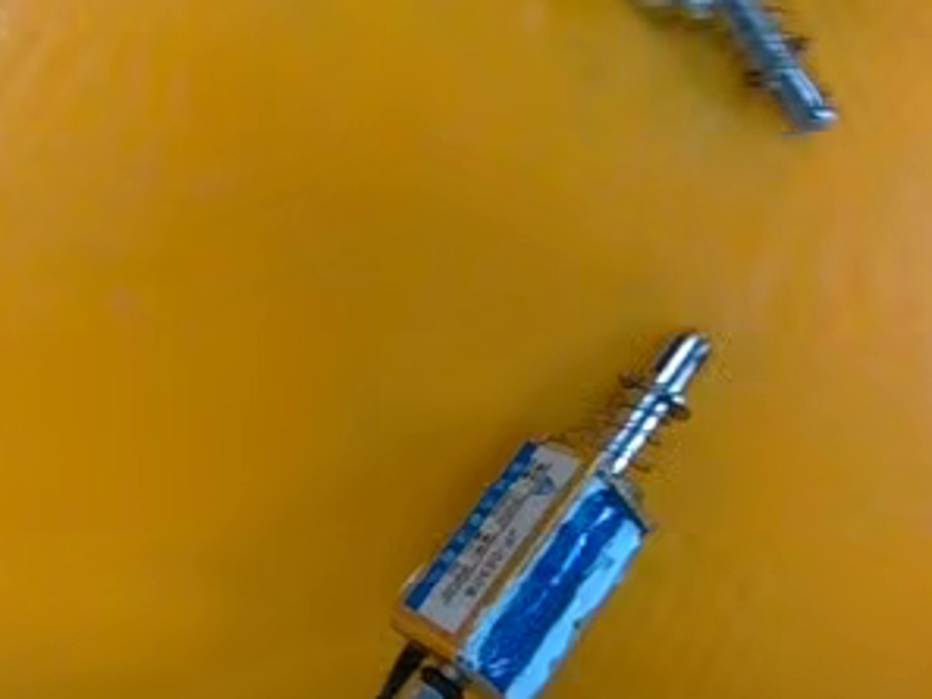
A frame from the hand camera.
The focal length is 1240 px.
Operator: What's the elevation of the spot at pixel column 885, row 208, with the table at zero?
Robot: It's 0.000 meters up.
